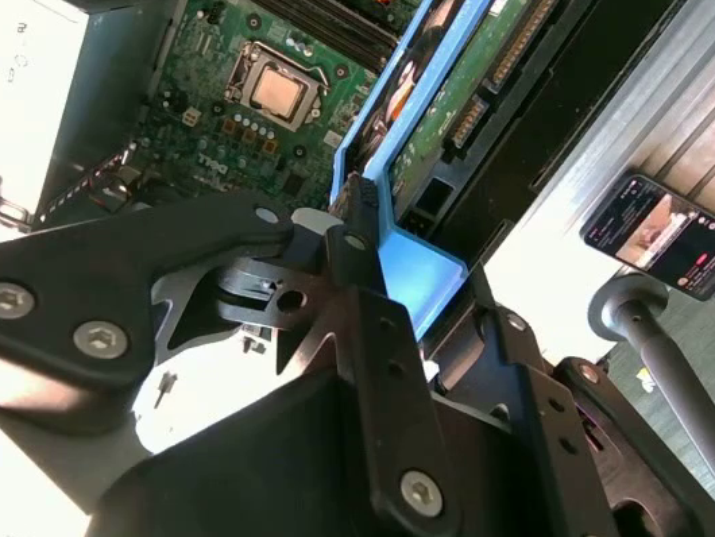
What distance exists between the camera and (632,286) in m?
0.524

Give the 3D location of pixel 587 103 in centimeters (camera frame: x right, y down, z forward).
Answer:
(5.2, -3.7, 11.9)

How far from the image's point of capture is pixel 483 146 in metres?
0.126

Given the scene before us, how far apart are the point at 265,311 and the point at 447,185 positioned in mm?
55

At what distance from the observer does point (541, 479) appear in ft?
0.250

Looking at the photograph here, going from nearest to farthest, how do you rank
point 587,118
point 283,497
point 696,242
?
point 283,497, point 587,118, point 696,242

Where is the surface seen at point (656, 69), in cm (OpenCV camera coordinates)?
(24.5, -16.3, 42.8)

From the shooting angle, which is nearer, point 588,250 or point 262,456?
point 262,456

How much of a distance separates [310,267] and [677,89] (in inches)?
17.86

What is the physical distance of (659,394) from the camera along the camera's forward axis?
176.1 centimetres

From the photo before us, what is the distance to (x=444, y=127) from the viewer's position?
0.434 ft

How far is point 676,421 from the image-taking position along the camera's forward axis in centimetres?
181.6

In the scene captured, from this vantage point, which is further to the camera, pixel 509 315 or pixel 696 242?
pixel 696 242

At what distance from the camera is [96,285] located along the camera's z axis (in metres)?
0.074

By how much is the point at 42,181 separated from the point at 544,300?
448 mm

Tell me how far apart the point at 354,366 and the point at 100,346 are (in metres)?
0.034

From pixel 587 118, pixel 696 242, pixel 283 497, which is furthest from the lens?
pixel 696 242

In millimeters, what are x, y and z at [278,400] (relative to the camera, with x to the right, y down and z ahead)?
(-11, 18, 75)

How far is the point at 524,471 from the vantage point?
0.082 metres

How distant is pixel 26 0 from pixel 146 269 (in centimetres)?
27.2

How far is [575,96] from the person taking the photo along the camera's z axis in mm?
118

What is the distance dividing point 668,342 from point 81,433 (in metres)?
0.522

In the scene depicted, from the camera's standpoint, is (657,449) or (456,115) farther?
(456,115)
